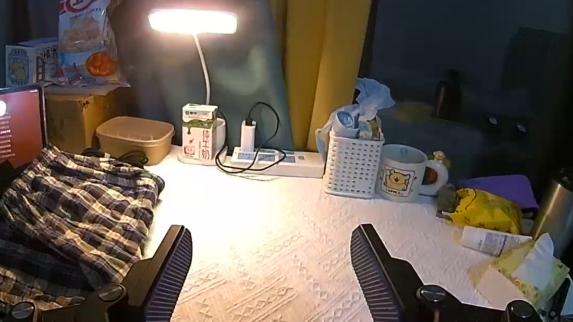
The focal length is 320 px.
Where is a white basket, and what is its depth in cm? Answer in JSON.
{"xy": [352, 167], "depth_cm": 55.2}
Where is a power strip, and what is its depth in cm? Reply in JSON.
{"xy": [305, 164], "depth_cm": 63.4}
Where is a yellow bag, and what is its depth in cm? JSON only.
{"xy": [479, 209], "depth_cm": 42.9}
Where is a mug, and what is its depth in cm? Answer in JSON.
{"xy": [404, 164], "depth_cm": 53.4}
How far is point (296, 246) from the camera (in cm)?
44.2
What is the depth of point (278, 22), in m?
0.56
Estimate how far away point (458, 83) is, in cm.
72.5
